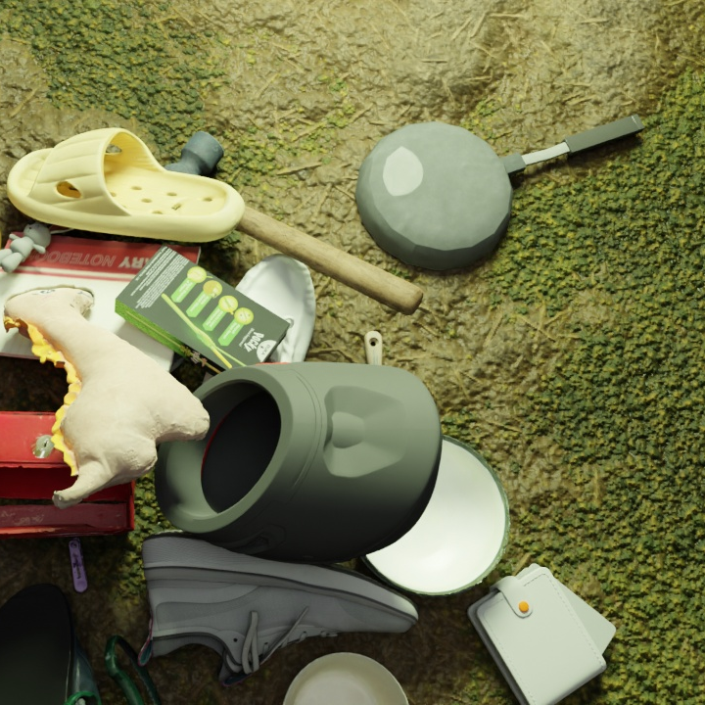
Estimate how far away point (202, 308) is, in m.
0.847
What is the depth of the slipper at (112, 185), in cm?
90.1
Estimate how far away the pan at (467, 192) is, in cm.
101.1
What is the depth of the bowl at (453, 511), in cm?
86.4
